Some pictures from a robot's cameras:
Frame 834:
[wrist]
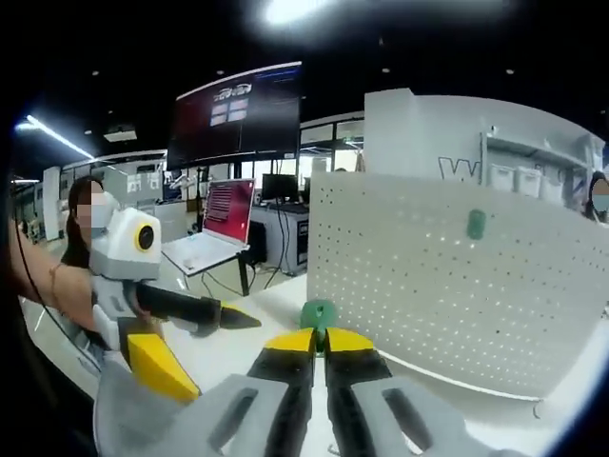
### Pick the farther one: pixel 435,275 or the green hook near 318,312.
Pixel 435,275

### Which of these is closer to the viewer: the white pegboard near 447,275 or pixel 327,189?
The white pegboard near 447,275

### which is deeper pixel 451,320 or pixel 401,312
Pixel 401,312

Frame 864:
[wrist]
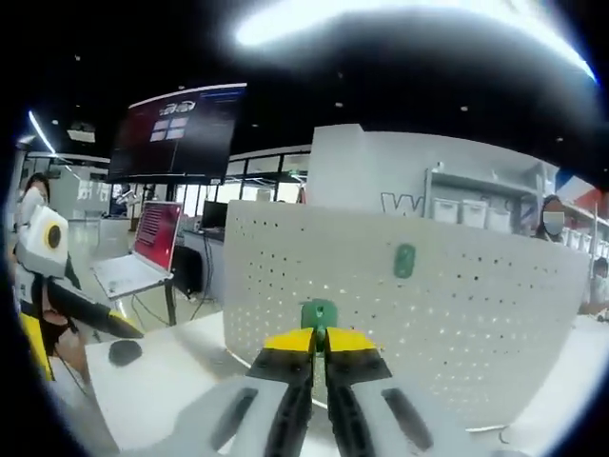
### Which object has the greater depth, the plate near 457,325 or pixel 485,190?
Pixel 485,190

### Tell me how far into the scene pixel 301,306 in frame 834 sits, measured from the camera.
22.0 inches

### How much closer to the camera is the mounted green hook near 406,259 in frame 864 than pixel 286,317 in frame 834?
10.6 inches

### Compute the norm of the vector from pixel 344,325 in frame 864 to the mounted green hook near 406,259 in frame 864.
5.1 inches

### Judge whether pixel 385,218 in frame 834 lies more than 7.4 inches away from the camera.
Yes

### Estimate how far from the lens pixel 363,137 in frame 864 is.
105.7 inches

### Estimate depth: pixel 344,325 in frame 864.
10.7 inches

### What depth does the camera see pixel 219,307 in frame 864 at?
80.5 inches

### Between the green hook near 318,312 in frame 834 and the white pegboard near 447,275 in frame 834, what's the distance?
9.9 inches

